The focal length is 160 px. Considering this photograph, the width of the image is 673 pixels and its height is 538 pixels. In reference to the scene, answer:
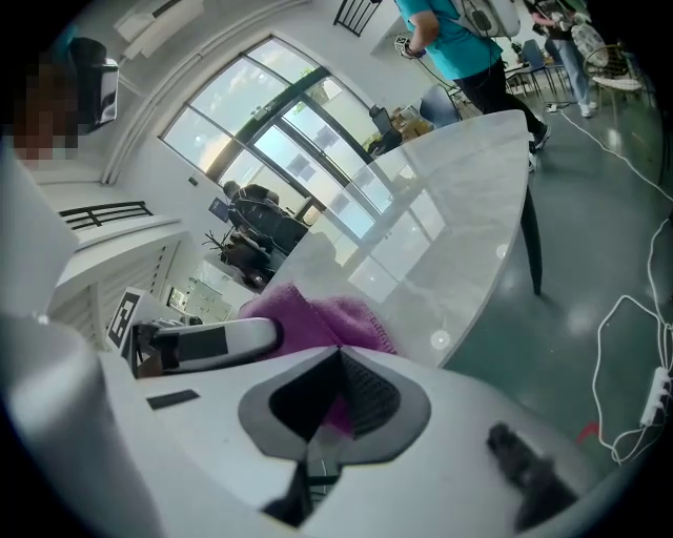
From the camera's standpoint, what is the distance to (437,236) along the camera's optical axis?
15.4 cm

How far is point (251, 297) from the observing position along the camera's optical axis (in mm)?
2797

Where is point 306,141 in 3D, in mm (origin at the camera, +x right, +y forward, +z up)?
(-699, 2836, 2728)

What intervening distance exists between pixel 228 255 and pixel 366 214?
8.509ft

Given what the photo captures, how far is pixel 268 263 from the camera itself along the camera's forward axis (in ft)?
9.526

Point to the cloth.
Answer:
(314,319)

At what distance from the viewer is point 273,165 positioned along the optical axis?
9.295 feet

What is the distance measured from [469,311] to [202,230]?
3829 millimetres

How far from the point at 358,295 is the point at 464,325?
125mm

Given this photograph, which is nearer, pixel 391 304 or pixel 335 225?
pixel 391 304

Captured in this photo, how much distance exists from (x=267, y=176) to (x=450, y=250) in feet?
12.120

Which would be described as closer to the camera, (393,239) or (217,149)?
(393,239)

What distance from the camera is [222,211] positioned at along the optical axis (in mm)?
2580

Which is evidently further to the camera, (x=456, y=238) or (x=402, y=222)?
(x=402, y=222)

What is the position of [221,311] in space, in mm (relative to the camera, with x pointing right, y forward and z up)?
(-2419, 2776, -882)

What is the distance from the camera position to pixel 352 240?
30.6 cm

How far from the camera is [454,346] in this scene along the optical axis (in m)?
0.088

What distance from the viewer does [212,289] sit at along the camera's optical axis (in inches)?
101.91
